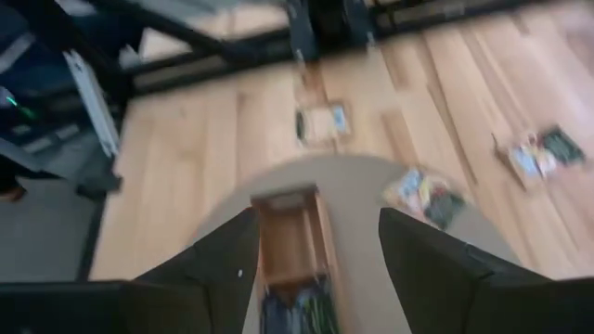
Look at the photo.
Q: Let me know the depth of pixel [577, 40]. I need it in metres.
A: About 0.392 m.
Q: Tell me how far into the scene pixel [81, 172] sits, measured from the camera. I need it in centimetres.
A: About 138.6 cm.
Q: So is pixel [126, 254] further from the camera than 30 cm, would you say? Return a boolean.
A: True
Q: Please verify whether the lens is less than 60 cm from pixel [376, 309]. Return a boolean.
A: True
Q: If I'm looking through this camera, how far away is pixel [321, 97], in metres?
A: About 0.437 m.
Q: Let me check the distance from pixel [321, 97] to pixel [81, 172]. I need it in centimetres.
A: About 140.7 cm.
